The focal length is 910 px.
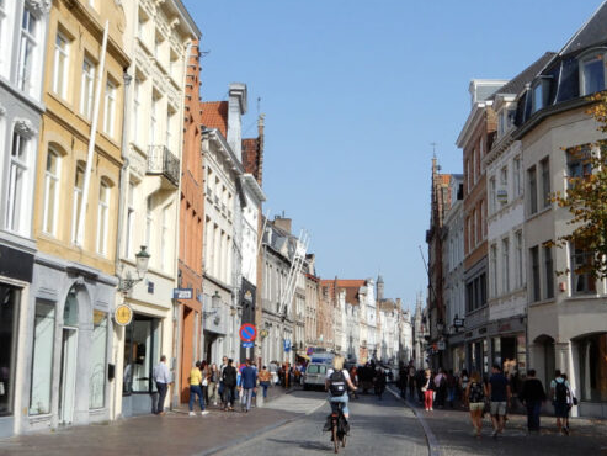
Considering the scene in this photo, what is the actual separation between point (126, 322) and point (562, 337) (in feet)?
59.1

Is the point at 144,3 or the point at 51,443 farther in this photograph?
the point at 144,3

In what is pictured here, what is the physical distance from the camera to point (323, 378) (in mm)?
60062

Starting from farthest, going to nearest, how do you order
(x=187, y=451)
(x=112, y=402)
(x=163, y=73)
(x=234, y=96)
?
1. (x=234, y=96)
2. (x=163, y=73)
3. (x=112, y=402)
4. (x=187, y=451)

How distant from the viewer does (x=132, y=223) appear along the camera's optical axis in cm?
2808

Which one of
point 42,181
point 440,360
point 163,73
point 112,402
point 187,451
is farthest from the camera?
point 440,360

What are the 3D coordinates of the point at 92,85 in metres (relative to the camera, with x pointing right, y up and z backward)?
(-5.64, 3.81, -24.31)

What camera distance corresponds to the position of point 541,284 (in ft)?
121

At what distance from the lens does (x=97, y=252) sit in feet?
81.4

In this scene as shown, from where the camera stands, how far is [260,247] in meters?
55.0

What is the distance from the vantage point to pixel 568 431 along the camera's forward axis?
25045 millimetres

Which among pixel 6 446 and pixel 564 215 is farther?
pixel 564 215

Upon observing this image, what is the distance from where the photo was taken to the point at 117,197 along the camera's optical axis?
2618 centimetres

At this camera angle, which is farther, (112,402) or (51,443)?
(112,402)

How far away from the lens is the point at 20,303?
19.5 meters

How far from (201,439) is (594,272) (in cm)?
879

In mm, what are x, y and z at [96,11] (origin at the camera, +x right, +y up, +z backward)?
(-5487, 5730, -24035)

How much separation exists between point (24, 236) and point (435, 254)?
61.5 meters

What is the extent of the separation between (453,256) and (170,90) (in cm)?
3613

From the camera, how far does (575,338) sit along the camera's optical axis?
112 feet

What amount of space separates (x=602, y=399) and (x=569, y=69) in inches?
494

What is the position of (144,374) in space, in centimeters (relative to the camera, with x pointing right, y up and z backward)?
(-513, -470, -2952)

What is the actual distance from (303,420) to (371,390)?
3370cm
